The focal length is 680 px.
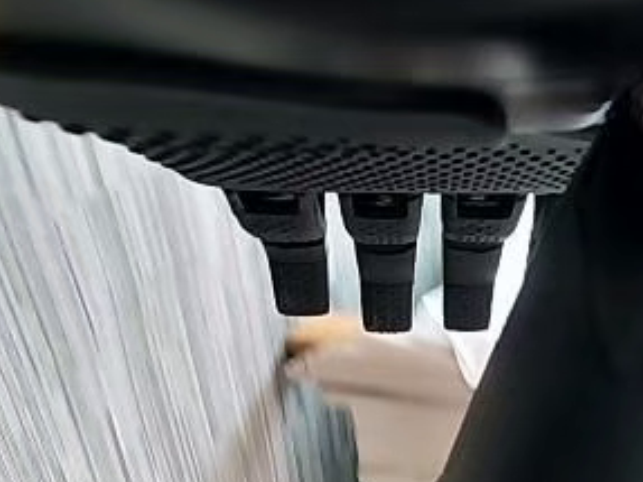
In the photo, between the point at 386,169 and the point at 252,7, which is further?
the point at 386,169

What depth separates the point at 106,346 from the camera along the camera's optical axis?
82.1 centimetres

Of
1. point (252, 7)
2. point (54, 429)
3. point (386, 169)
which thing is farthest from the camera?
point (54, 429)

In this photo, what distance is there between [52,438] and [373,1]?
794mm

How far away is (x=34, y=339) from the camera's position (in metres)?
0.736

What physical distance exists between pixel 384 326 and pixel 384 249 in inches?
2.35

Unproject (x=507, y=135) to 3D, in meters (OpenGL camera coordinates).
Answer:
(0.020, 0.011, -0.072)

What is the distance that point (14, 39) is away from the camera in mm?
64

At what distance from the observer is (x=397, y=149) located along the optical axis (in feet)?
0.260

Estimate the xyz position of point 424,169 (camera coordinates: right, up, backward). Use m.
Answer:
(0.013, 0.009, -0.089)

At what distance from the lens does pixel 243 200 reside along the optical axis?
0.463 ft

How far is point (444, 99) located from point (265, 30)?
0.64 inches

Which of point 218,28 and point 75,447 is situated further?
point 75,447

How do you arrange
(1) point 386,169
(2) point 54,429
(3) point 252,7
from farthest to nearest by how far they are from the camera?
(2) point 54,429 → (1) point 386,169 → (3) point 252,7

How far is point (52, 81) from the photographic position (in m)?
0.069

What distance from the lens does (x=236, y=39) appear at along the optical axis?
6.1cm

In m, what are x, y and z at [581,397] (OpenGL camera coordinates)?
(0.024, -0.015, -0.060)

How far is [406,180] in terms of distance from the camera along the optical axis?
9.6cm

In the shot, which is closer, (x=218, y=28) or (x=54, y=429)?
(x=218, y=28)

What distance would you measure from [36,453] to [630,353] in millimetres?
784

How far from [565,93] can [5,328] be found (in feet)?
2.383

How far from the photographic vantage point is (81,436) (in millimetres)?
793

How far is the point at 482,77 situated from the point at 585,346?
0.026 m
